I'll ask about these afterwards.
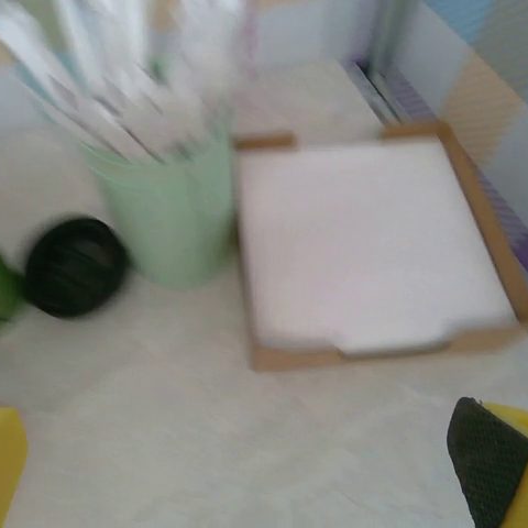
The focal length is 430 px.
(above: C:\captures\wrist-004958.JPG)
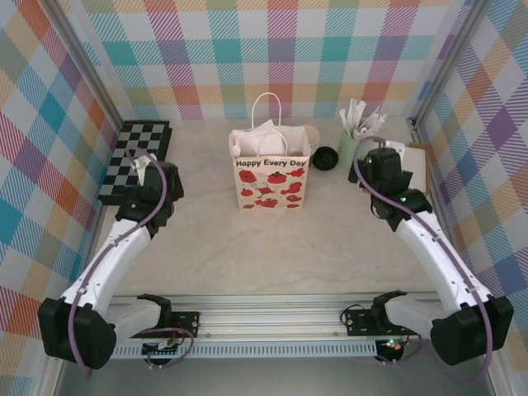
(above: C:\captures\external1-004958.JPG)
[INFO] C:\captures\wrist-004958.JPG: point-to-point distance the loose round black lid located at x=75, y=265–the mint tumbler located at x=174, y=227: 119 millimetres
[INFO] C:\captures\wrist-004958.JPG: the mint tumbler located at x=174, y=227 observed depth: 317 millimetres
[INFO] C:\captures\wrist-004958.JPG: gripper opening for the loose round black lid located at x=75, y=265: 86 millimetres
